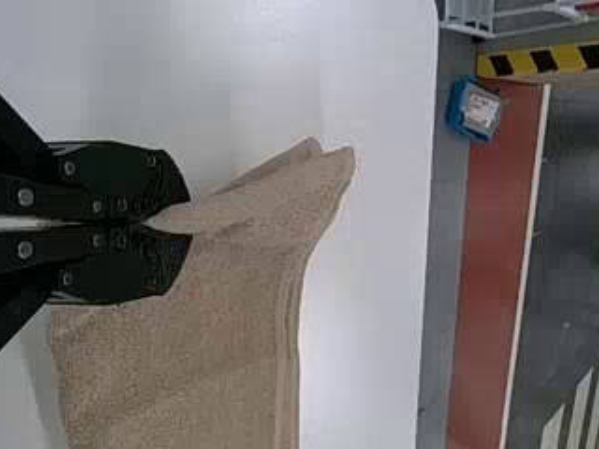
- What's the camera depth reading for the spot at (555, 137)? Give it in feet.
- approx. 8.8 feet
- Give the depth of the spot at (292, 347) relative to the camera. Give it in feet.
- approx. 1.1 feet
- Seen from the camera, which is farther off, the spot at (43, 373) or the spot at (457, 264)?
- the spot at (457, 264)
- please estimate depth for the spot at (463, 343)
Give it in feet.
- approx. 7.5 feet
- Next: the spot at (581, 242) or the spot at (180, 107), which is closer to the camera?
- the spot at (180, 107)
